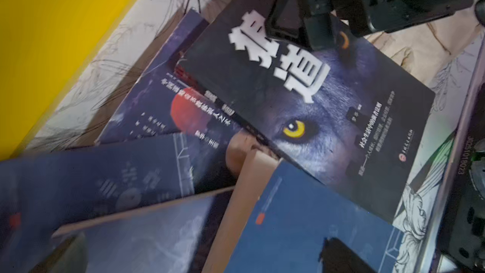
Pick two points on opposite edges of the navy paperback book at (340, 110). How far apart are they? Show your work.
Physical size ≈ 21.5 cm
Edge pixels: (217, 18), (411, 164)
Size in pixels = √((411 - 217)² + (164 - 18)²) = 243 px
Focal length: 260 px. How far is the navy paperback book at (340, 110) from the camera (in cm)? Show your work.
Distance from the camera = focal length × physical size / size in pixels = 260 × 21.5 / 243 = 23.0 cm
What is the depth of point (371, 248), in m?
0.19
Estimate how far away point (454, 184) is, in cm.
27.7
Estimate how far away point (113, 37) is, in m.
0.25
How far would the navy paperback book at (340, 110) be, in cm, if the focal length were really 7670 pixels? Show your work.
Distance from the camera = focal length × physical size / size in pixels = 7670 × 21.5 / 243 = 678.6 cm
